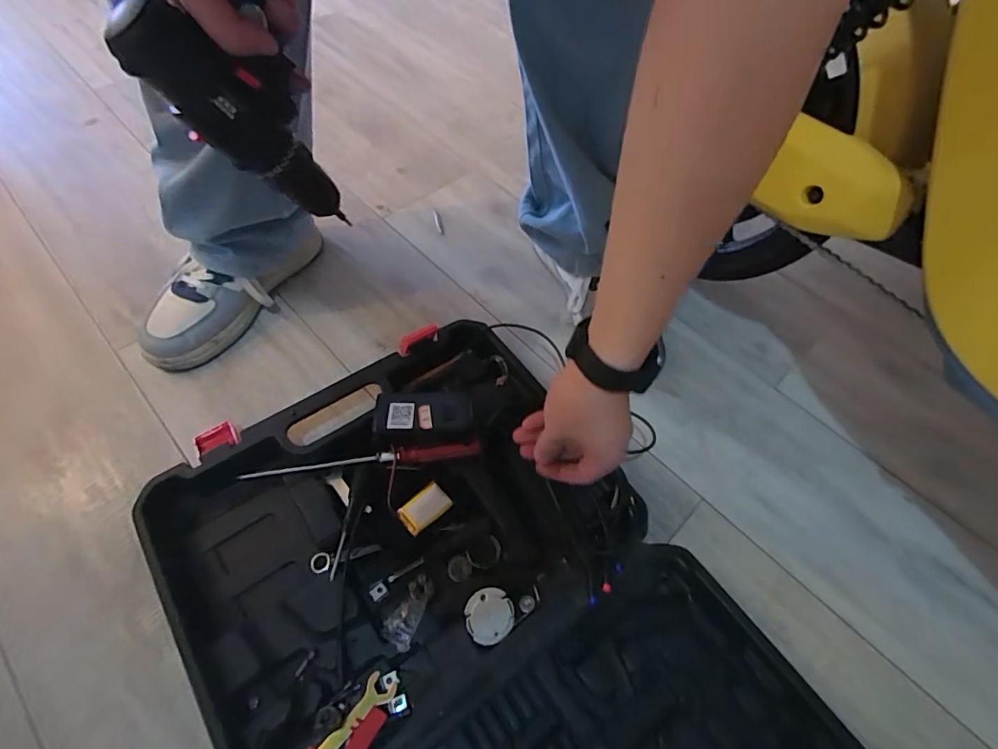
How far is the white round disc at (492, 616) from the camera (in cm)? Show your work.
Edges: (488, 587), (488, 646)
Actual size ≈ 5.6 cm
Size in pixels = 646 - 587 = 59 px
Focal length ≈ 490 px
Distance = focal length × actual size / size in pixels = 490 × 5.6 / 59 = 46.5 cm
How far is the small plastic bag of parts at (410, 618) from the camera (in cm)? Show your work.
Edges: (423, 574), (393, 645)
Actual size ≈ 7.4 cm
Size in pixels = √((423 - 393)² + (645 - 574)²) = 77 px
Distance = focal length × actual size / size in pixels = 490 × 7.4 / 77 = 47.1 cm
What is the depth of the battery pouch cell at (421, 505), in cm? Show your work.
Edges: (404, 525), (444, 492)
Actual size ≈ 5.4 cm
Size in pixels = √((444 - 404)² + (525 - 492)²) = 52 px
Distance = focal length × actual size / size in pixels = 490 × 5.4 / 52 = 50.9 cm
